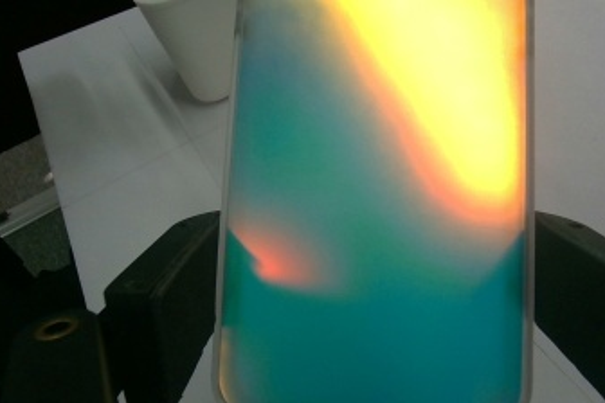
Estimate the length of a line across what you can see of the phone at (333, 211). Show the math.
Real size ≈ 6.4 cm
Endpoints: (221, 210), (525, 215)
Apparent size = sqrt((525 - 221)^2 + (215 - 210)^2) = 304 px
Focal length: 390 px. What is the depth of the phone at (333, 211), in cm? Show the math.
Distance from the camera = focal length * real size / apparent size = 390 * 6.4 / 304 = 8.2 cm
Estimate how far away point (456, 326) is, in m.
0.081
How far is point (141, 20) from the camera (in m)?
0.428
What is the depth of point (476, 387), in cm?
8.0
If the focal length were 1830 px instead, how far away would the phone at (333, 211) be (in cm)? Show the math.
Distance from the camera = focal length * real size / apparent size = 1830 * 6.4 / 304 = 38.5 cm
